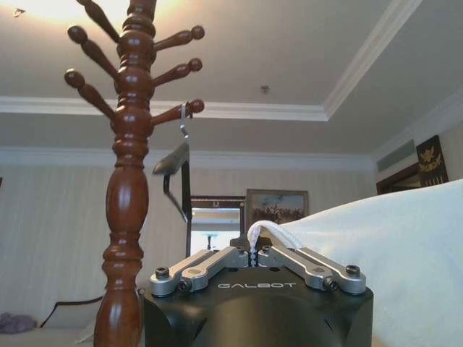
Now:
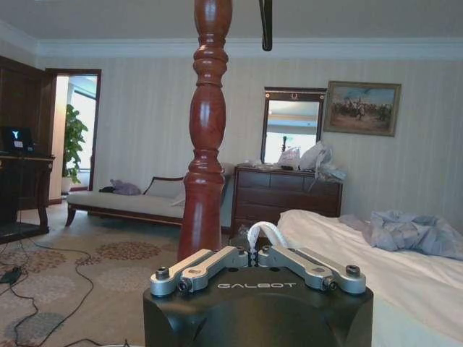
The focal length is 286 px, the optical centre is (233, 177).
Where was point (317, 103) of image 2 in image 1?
[238, 210]
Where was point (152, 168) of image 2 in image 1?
[56, 293]
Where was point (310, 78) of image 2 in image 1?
[230, 187]
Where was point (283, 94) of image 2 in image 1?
[205, 202]
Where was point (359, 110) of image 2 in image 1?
[277, 214]
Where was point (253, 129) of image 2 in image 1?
[177, 238]
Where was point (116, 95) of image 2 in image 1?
[17, 206]
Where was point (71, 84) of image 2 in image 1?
out of view
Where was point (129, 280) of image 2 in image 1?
out of view
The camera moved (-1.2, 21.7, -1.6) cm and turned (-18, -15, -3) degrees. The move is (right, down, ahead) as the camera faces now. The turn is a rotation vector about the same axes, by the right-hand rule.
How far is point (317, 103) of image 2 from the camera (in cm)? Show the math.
Match in image 1: (238, 210)
Lens distortion: small
Without the rotation = (238, 210) rotated by (18, 15, 3) degrees = (317, 121)
Shift in y = 121 - 103 = 18 px
Pixels from centre = 121 - 177 = -56 px
Depth = (focal length * move down - pixels from centre * move ahead) / shift = (286 * 21.7 - (-56) * (-1.6)) / 18 = (6206.2 - 89.6) / 18 = 6116.6 / 18 = 339.8 cm
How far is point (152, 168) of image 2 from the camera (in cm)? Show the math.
Match in image 1: (56, 293)
Lens distortion: small
Without the rotation = (56, 293) rotated by (18, 15, 3) degrees = (152, 184)
Shift in y = 184 - 168 = 16 px
Pixels from centre = 184 - 177 = 7 px
Depth = (focal length * move down - pixels from centre * move ahead) / shift = (286 * 21.7 - 7 * (-1.6)) / 16 = (6206.2 - (-11.2)) / 16 = 6217.4 / 16 = 388.6 cm
